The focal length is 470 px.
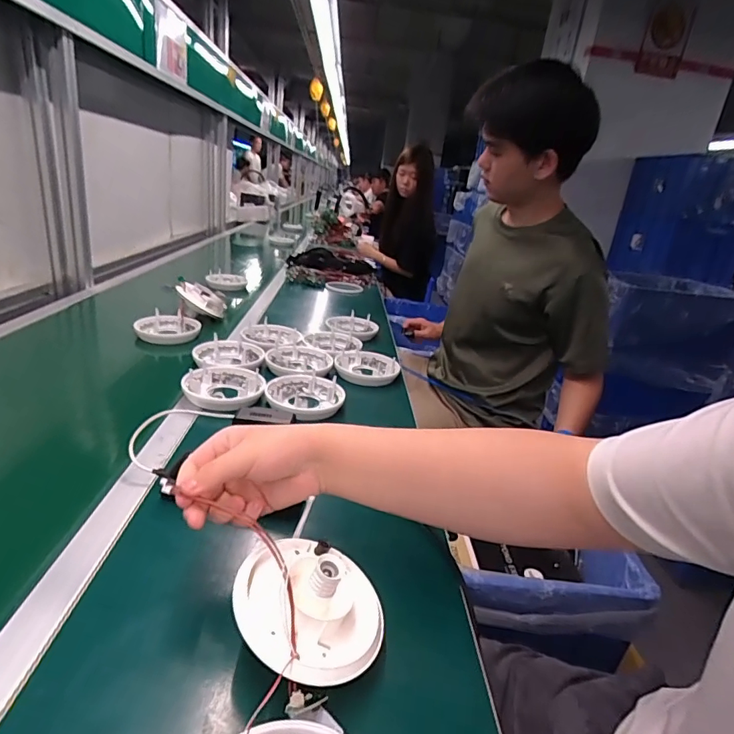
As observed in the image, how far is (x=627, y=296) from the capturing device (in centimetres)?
169.8

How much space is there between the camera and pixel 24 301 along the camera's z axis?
114.9cm

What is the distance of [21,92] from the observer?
3.555 feet

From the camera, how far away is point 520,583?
67.9 centimetres

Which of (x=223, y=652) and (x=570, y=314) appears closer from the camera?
(x=223, y=652)

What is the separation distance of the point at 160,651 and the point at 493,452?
316 millimetres

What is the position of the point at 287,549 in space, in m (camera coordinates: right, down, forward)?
(-0.072, 0.165, 0.424)

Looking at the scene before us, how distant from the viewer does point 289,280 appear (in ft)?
5.104

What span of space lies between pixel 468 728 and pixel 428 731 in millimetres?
31

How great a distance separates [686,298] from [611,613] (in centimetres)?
144.2

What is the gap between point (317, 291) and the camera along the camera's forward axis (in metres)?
1.538

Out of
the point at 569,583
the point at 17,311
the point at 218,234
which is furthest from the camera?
the point at 218,234

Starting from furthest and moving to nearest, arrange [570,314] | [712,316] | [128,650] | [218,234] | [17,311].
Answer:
[218,234] → [712,316] → [17,311] → [570,314] → [128,650]

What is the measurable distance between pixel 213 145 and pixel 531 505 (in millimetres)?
2533

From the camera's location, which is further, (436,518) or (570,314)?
(570,314)

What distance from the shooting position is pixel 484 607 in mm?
669

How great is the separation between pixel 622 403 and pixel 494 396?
1020 mm

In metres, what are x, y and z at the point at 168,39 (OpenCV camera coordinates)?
(-0.665, -1.096, 1.567)

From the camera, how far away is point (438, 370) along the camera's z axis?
48.12 inches

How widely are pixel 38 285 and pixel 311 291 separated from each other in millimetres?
736

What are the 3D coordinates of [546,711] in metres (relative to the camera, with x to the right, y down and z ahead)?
(0.182, 0.350, 0.477)

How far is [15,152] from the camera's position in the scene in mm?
1074

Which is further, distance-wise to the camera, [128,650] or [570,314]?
[570,314]
